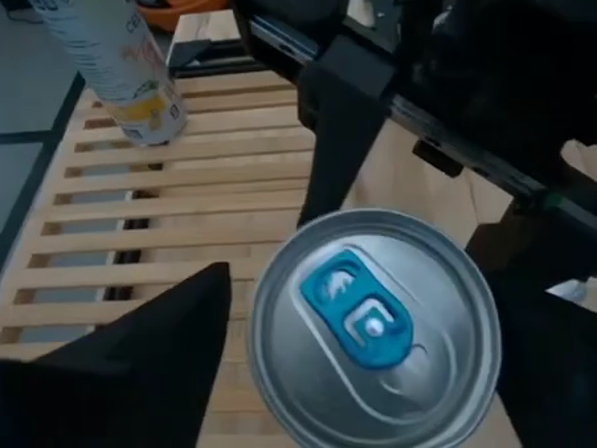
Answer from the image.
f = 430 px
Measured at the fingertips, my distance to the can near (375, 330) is 2.5 cm.
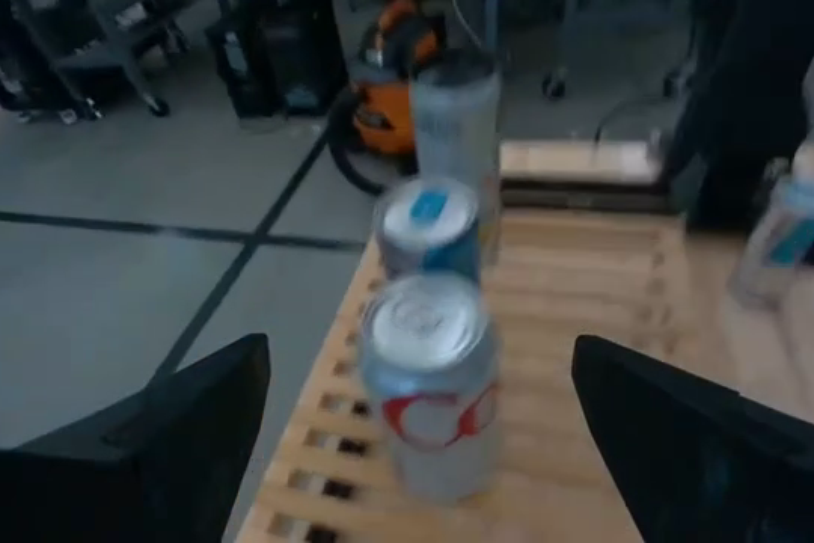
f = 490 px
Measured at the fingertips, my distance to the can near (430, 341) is 9.0 cm.
